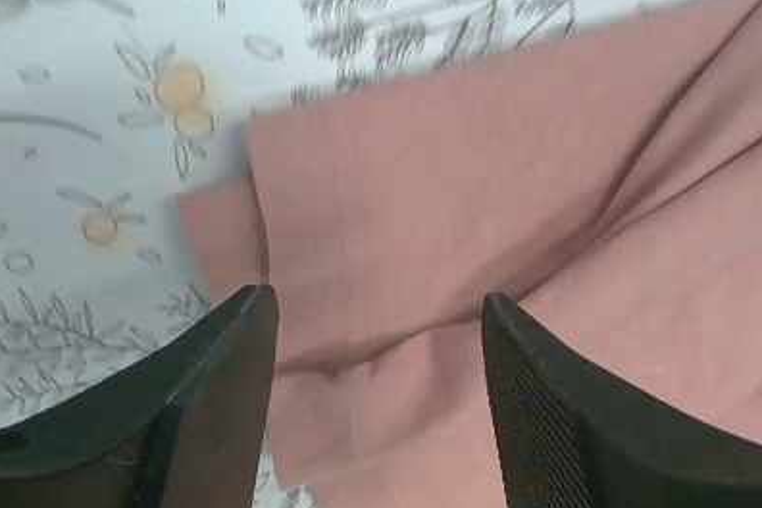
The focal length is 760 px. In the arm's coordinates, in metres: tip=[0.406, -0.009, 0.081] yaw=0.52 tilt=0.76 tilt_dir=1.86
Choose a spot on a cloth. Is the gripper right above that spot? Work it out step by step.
Cloth: at (743, 189)
Where the gripper would land: (327, 248)
Error right in the image ≈ 0.122 m
Error up in the image ≈ 0.016 m
Image right, in the arm's axes = (cos(yaw), sin(yaw)) = (cos(0.52), sin(0.52)) = (0.868, 0.497)
Image up, in the arm's axes = (-sin(yaw), cos(yaw)) = (-0.497, 0.868)
Move = error right · image right + error up · image up = 0.122 · (0.868, 0.497) + 0.016 · (-0.497, 0.868) = (0.098, 0.075) m
Goal = tip + move = (0.406, -0.009) + (0.098, 0.075) = (0.504, 0.066) m
Distance to move = √(0.098² + 0.075²) = 0.123 m
Lined up (within 0.02 m)? 0.123 ≥ 0.02, so no
